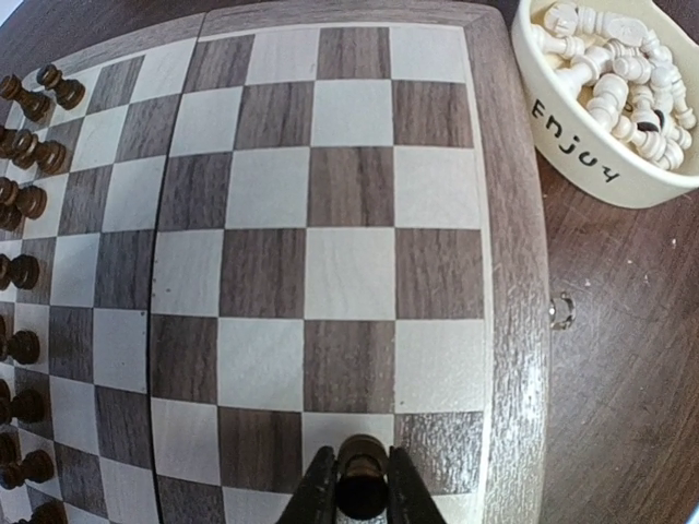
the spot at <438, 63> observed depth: 13.1 centimetres
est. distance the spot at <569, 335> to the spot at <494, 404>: 5.4 centimetres
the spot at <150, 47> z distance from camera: 13.9 centimetres
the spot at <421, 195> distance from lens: 12.3 centimetres
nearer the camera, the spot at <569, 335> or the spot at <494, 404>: The spot at <494, 404>
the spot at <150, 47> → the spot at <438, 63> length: 13.9 centimetres
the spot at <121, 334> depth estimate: 11.8 centimetres
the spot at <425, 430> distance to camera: 11.2 centimetres
